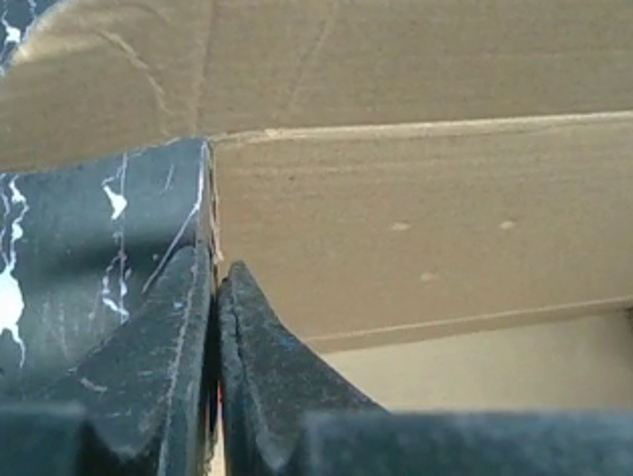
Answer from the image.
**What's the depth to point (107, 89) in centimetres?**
11.7

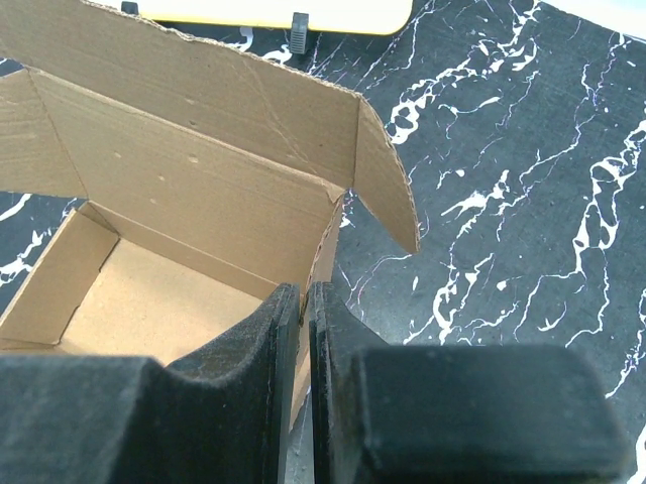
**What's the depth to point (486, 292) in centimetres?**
27.3

